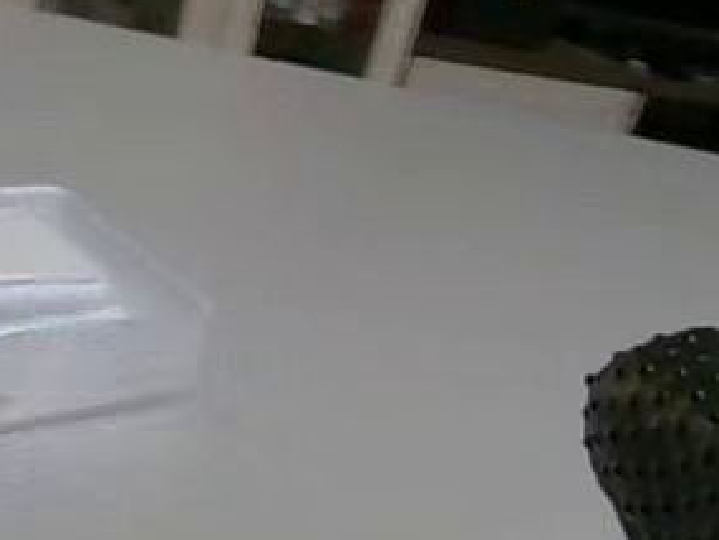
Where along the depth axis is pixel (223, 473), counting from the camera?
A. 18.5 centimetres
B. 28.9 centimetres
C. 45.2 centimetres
B. 28.9 centimetres
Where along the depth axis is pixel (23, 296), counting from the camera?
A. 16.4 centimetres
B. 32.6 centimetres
B. 32.6 centimetres
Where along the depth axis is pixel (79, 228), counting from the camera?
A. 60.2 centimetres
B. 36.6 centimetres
B. 36.6 centimetres
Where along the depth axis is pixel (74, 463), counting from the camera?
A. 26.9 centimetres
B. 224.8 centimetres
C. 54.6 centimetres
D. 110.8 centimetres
A. 26.9 centimetres
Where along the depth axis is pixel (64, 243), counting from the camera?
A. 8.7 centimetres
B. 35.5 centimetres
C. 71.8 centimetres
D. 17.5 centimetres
B. 35.5 centimetres
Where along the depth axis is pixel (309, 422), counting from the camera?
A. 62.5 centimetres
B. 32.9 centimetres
B. 32.9 centimetres
